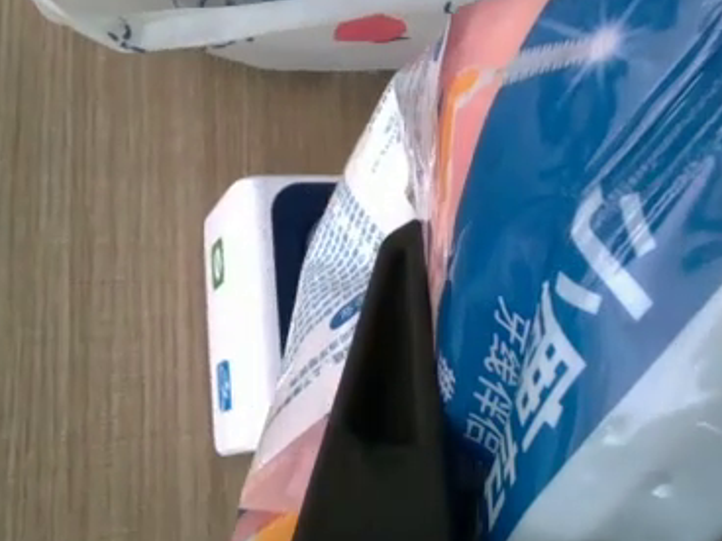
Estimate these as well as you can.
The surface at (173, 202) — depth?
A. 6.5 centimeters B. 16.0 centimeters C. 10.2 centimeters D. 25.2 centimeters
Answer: D
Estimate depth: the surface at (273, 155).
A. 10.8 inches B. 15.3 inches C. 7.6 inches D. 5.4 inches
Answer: A
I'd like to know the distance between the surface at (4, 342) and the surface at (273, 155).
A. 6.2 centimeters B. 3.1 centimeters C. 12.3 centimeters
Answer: C
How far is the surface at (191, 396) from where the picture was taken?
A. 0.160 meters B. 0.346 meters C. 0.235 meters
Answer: C
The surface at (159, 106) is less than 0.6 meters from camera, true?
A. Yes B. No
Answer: A
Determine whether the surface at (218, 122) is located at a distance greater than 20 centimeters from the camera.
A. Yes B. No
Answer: A
